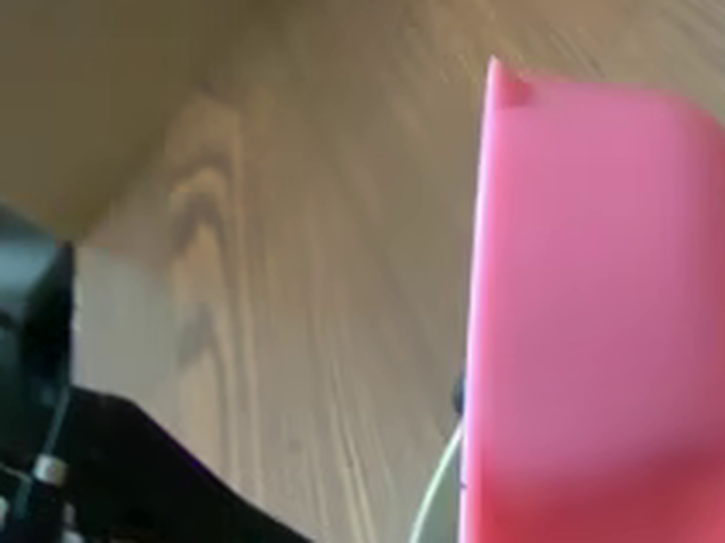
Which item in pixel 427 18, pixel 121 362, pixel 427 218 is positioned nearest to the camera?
pixel 427 218

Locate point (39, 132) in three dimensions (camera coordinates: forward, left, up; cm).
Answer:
(95.9, 26.5, 11.6)

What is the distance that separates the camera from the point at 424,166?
577 millimetres

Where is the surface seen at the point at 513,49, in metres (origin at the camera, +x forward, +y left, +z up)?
(0.554, -0.077, 0.111)

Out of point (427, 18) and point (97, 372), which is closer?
point (427, 18)

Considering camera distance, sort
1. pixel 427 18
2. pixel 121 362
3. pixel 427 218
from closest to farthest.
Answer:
pixel 427 218 < pixel 427 18 < pixel 121 362

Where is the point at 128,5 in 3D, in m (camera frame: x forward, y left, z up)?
(0.905, 0.182, 0.211)

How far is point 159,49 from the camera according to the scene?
36.56 inches

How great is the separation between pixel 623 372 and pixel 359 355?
440 mm

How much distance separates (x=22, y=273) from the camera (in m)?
2.551

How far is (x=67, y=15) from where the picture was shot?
0.903 m

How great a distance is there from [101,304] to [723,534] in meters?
0.828

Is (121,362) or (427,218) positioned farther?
(121,362)

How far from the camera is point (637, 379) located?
11.2 cm

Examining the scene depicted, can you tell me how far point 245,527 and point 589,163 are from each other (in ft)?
0.724

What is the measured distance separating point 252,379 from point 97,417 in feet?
1.109

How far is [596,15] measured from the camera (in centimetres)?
50.4

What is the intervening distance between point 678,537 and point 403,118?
20.43 inches

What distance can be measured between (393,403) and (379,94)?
8.77 inches

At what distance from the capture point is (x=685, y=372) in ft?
0.369

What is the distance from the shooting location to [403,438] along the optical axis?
1.598 ft

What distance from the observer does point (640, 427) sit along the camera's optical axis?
111 millimetres
